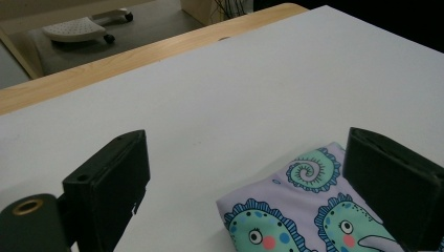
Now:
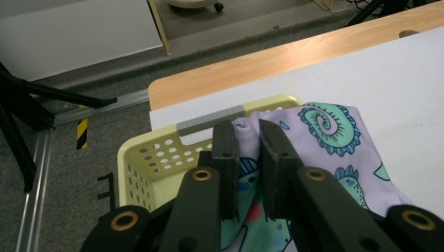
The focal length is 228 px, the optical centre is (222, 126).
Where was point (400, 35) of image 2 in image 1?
[218, 42]
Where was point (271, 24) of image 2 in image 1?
hidden
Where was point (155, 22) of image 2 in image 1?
[15, 58]
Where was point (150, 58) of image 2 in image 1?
hidden
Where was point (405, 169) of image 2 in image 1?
[161, 213]
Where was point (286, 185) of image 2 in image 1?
on the gripper
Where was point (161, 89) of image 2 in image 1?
out of view
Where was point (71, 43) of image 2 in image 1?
out of view
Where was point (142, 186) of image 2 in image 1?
out of view
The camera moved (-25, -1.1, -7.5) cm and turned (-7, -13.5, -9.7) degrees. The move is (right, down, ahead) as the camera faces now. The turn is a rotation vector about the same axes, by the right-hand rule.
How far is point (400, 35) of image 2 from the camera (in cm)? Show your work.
In image 1: (218, 42)
Lens distortion: small
Corrected for the turn = (218, 42) rotated by (7, 13.5, 9.7) degrees = (292, 11)
Parallax in x = 292 − 400 = -108 px
Pixels from centre = 292 − 222 = 70 px
Depth = (focal length × move right − pixels from centre × move ahead) / parallax = (228 × (-25) − 70 × (-7.5)) / (-108) = (-5700 − (-525)) / (-108) = -5175 / (-108) = 47.9 cm
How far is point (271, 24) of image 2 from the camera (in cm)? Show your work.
In image 1: hidden, so can't triangulate
Depth by eye ≈ 151.3 cm
